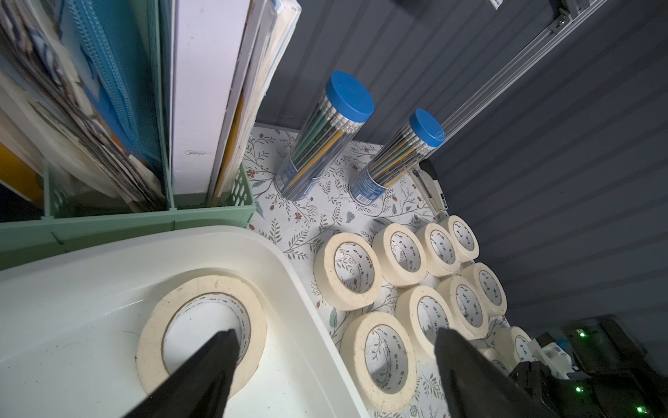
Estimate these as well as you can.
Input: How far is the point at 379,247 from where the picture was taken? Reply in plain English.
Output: The distance from the camera to the point at 379,247 is 0.450m.
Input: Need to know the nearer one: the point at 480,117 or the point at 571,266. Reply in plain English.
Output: Of the point at 480,117 and the point at 571,266, the lower depth value goes to the point at 571,266.
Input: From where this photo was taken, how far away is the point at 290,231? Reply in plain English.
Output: Relative to the camera, the point at 290,231 sits at a depth of 0.390m.
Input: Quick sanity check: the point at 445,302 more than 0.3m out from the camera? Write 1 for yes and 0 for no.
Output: 1
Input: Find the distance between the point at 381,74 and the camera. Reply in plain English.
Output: The camera sees the point at 381,74 at a depth of 0.501m.
